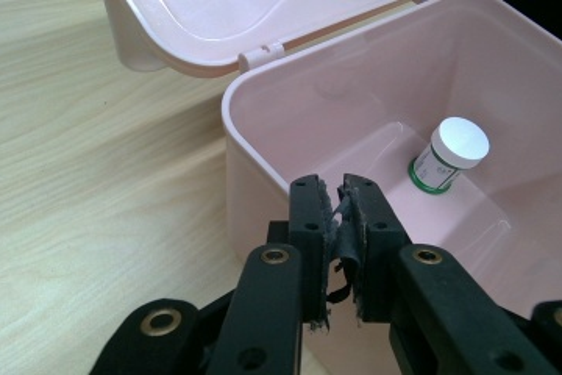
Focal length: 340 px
A list of the two items meant to run from right to left was accidentally written left to right. Which item heads that mistaken list, the lid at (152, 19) or the white round cap at (459, 141)?
The lid
A laser rangefinder at the camera fires one pulse that strikes both the lid and the white round cap at (459, 141). Does the reflection off the lid come back earlier?
Yes
Which of the lid or the white round cap at (459, 141) could the wrist camera touch with a shorter straight move?
The lid
If a tape measure were stretched from the lid to the white round cap at (459, 141), which way would it unroll in the image, right or left?
Right
